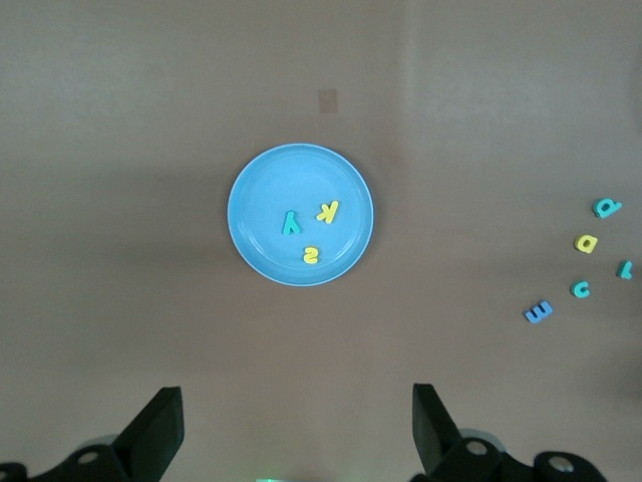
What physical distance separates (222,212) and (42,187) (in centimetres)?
25.3

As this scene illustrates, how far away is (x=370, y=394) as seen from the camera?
2.084 feet

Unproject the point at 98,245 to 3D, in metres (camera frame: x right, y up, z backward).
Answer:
(-0.330, 0.000, -0.565)

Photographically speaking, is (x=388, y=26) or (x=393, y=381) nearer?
(x=388, y=26)

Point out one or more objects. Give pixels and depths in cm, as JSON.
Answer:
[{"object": "blue plate", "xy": [263, 192], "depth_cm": 53.7}]

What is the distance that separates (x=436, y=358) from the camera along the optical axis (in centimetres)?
61.7

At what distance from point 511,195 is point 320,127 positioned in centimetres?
28.2

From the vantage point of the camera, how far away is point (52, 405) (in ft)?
2.109

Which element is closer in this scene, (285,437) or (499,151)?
(499,151)

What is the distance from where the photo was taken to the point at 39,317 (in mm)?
597

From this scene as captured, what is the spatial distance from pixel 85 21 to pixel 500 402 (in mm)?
815

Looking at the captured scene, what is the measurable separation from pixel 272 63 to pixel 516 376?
59.7cm

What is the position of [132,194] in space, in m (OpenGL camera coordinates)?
(-0.269, 0.072, -0.543)

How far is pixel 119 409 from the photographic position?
2.115 feet

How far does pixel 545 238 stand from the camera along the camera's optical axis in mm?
561

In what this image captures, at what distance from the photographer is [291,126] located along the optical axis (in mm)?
517

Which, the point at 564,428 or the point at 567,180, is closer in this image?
the point at 567,180

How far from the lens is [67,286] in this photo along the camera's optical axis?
0.583 metres
